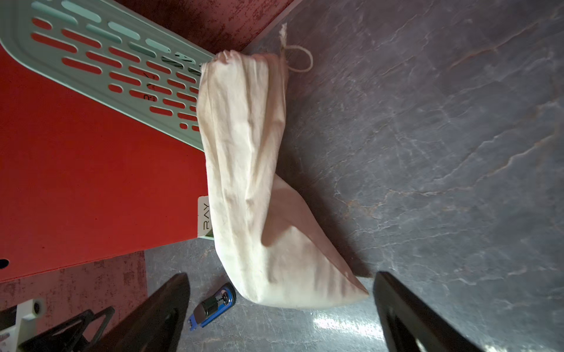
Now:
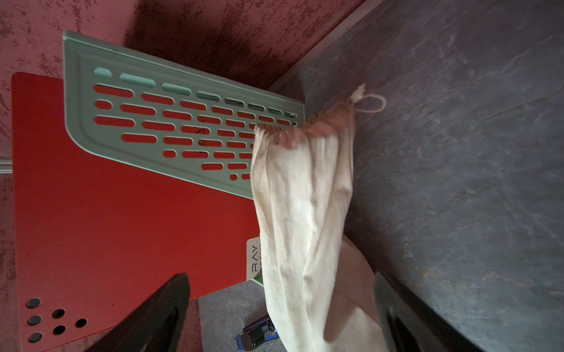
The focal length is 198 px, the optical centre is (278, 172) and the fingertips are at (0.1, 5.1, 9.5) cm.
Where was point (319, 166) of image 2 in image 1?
[253, 88]
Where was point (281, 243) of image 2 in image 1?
[224, 165]
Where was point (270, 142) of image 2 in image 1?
[210, 63]
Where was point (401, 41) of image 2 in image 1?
[328, 20]
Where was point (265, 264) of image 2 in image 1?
[212, 196]
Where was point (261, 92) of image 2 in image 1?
[212, 56]
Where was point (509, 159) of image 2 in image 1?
[397, 103]
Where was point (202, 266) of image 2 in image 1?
[150, 217]
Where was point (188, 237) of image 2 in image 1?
[135, 185]
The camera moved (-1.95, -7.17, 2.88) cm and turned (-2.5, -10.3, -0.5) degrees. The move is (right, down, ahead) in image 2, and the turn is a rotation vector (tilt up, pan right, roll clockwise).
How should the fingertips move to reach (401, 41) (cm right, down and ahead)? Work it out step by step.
Same point in image 1: (328, 20)
Lens distortion: small, but non-square pixels can throw off triangulation
Estimated depth ≈ 22.3 cm
Right of the camera ≈ 13.9 cm
Down from the camera ≈ -13.8 cm
Offset = (right, down, depth) − fingertips = (13.9, -13.8, 22.3) − (0.1, 5.1, 9.5) = (13.8, -18.9, 12.8) cm
Is that point where the fingertips would close? no
